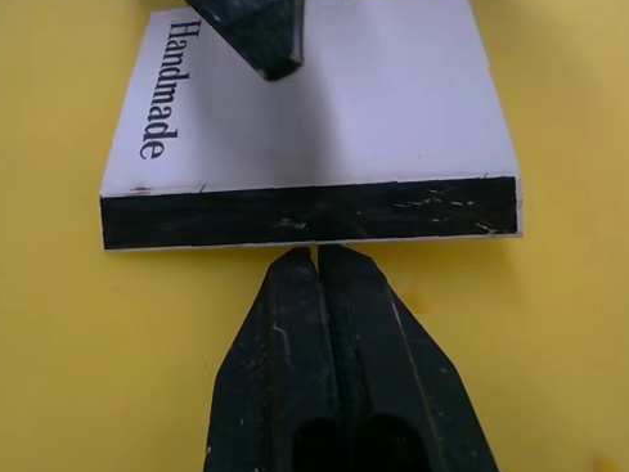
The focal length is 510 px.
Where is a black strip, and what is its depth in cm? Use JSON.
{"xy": [458, 207], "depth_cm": 9.7}
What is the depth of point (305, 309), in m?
0.07
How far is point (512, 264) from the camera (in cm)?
10.2
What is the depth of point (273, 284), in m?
0.08
